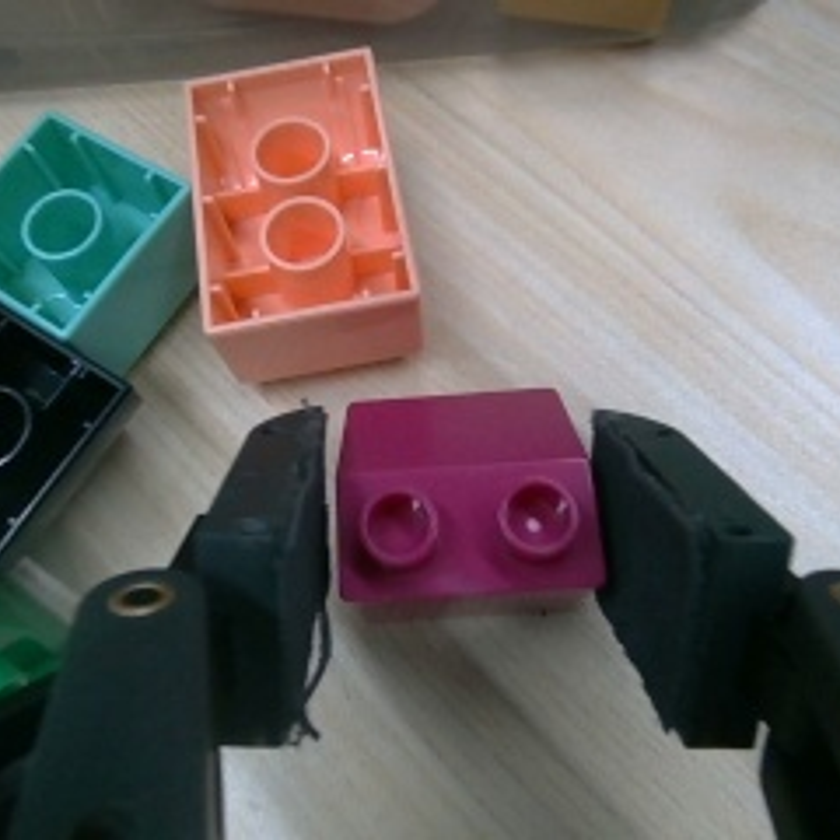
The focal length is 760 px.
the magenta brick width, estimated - 2.9 centimeters
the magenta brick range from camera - 8.7 centimeters
